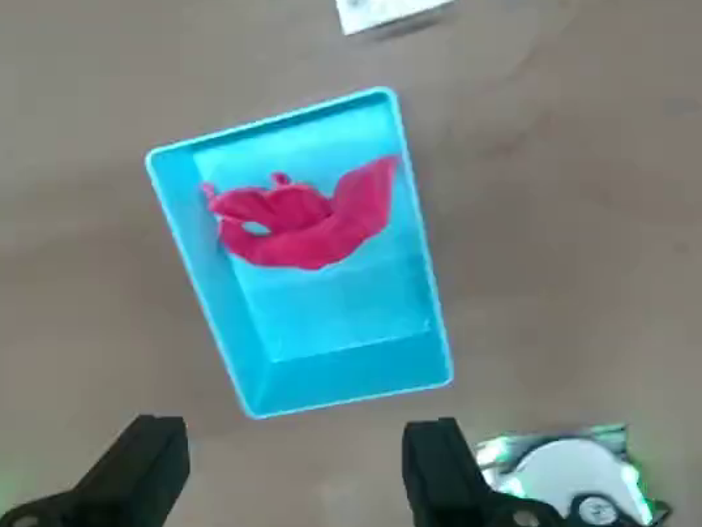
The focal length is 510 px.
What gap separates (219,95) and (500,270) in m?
0.380

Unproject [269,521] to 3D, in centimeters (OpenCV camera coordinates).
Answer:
(-12.9, 40.8, 78.5)

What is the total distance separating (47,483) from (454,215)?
745 mm

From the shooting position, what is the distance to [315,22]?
514 millimetres

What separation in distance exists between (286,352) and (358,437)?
0.169m

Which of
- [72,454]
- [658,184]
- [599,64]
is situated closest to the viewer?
[599,64]

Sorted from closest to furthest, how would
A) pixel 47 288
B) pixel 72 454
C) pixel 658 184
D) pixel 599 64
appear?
pixel 599 64 → pixel 658 184 → pixel 47 288 → pixel 72 454

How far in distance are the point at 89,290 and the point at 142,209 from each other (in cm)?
14.1

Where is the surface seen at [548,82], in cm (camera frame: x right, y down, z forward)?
(20.5, -18.8, 53.0)

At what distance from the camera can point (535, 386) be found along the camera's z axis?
26.51 inches

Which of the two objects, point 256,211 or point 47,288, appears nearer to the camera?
point 256,211

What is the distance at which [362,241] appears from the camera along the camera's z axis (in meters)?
0.563

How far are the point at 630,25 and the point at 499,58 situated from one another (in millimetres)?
129

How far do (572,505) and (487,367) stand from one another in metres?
0.189

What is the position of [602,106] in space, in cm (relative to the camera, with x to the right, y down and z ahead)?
(26.3, -16.5, 53.8)

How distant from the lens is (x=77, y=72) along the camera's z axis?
0.538m

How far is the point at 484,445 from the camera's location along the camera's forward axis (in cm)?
71.3

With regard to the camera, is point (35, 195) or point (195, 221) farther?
point (35, 195)

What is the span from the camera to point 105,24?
519 mm

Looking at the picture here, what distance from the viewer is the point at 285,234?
0.565 meters

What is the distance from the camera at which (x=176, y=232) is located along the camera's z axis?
503 mm

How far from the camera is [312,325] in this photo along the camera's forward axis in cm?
64.8

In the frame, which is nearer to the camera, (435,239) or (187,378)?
(435,239)
